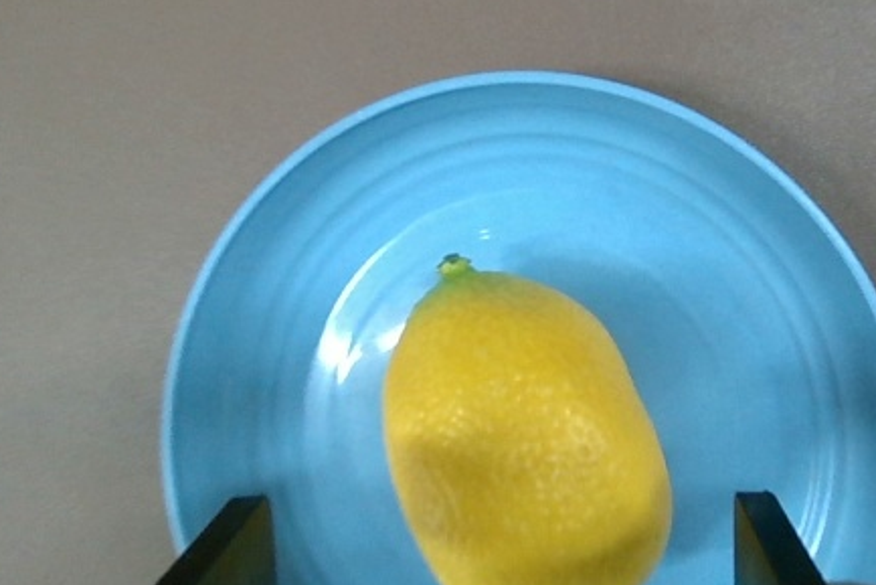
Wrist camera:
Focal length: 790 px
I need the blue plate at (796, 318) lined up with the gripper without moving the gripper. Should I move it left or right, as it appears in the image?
Left.
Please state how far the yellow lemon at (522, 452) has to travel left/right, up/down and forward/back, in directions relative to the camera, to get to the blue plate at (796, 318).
0.065 m right; 0.020 m up; 0.042 m forward.
